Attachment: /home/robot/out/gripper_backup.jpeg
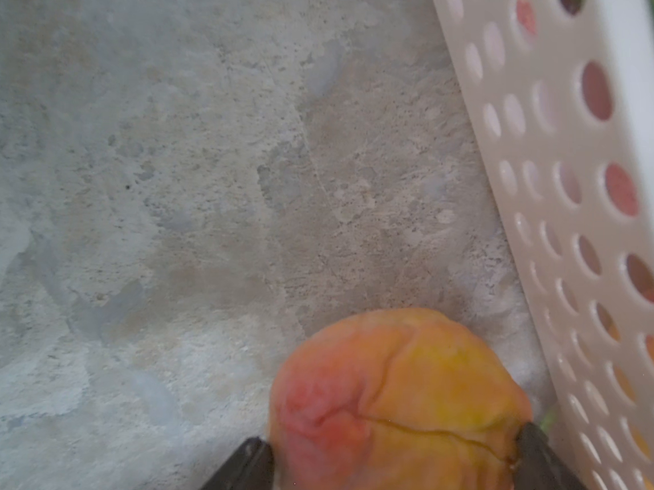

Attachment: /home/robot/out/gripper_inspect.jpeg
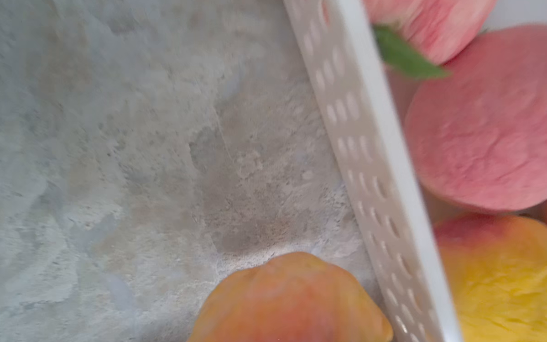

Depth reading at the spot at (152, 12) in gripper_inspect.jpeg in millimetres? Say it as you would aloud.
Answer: one hundred forty-seven millimetres
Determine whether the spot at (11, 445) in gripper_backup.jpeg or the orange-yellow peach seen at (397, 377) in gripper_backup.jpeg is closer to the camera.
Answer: the orange-yellow peach seen at (397, 377) in gripper_backup.jpeg
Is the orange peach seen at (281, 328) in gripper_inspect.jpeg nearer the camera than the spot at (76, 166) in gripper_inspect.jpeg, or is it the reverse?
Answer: the orange peach seen at (281, 328) in gripper_inspect.jpeg
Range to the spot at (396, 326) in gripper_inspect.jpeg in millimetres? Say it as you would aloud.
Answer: one hundred fifty-five millimetres
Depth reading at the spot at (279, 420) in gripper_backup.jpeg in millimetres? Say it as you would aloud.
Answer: ninety-six millimetres
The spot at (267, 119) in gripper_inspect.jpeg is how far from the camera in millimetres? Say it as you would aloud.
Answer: one hundred fifty-four millimetres
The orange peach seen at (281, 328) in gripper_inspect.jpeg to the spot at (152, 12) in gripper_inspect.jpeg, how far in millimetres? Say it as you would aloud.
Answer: one hundred thirty-nine millimetres
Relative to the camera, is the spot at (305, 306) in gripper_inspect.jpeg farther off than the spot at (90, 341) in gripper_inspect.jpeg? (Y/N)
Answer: N
